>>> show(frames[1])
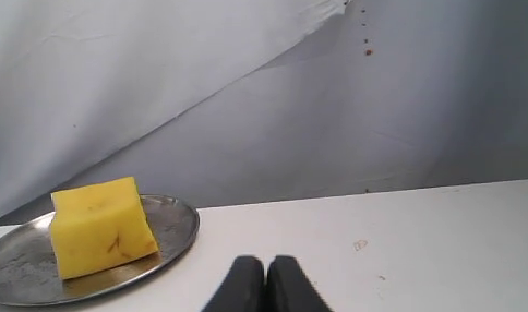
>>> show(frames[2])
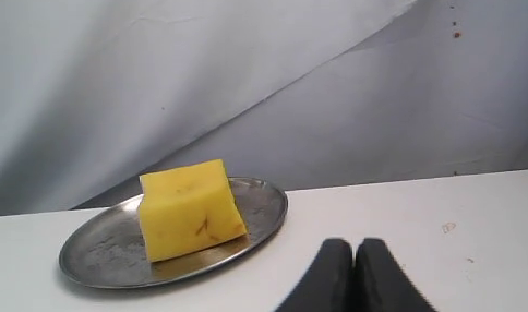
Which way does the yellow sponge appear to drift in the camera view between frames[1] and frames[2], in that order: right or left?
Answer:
right
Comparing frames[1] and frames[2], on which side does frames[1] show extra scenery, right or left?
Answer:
right
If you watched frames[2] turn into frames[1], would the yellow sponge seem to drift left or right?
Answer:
left
